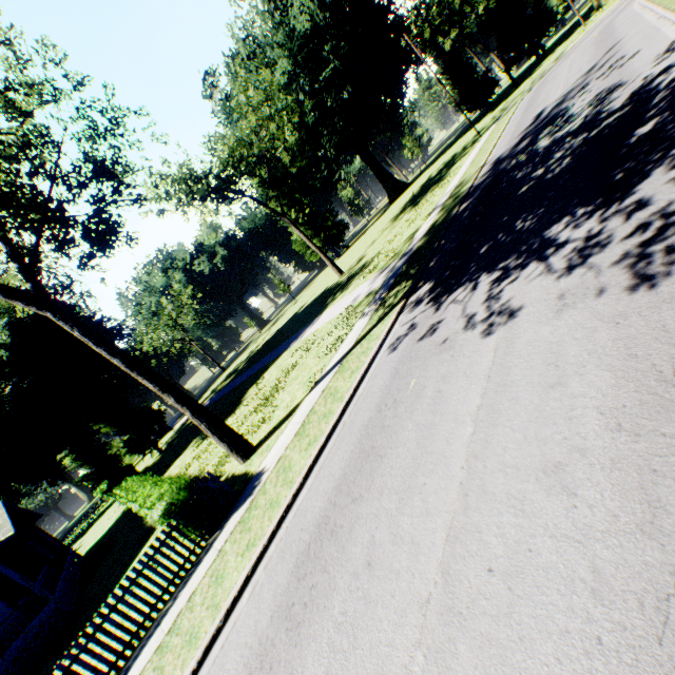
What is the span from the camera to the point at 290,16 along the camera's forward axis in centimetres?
4669

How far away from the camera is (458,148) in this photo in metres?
46.0

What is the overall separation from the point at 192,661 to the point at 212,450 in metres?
13.5

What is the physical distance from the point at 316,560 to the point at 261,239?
2950 inches

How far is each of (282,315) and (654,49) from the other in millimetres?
57783

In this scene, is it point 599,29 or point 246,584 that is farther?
point 599,29

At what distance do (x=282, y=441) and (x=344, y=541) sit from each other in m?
5.81

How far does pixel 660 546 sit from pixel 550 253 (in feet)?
19.8

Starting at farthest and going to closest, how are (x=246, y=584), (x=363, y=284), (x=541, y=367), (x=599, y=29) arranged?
(x=599, y=29) > (x=363, y=284) > (x=246, y=584) > (x=541, y=367)

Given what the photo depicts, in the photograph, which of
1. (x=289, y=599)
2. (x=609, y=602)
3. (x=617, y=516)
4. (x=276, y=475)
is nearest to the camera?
(x=609, y=602)

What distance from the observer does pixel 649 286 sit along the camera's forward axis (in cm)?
459

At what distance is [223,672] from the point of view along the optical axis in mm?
5270

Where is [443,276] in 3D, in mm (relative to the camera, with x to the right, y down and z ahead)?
(3538, -2024, 11266)

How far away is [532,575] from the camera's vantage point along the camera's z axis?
3123mm

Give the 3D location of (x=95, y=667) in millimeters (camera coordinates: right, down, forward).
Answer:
(-5393, 7343, 7520)

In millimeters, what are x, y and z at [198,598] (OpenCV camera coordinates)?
(-3013, 5671, 7332)

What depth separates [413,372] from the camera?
7.83 m

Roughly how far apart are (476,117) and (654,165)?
257 ft

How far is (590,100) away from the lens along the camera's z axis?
1375cm

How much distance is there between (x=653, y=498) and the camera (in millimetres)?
2877

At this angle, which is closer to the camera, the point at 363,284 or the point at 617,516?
the point at 617,516

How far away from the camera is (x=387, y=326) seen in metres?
11.5

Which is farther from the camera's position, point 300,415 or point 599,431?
point 300,415
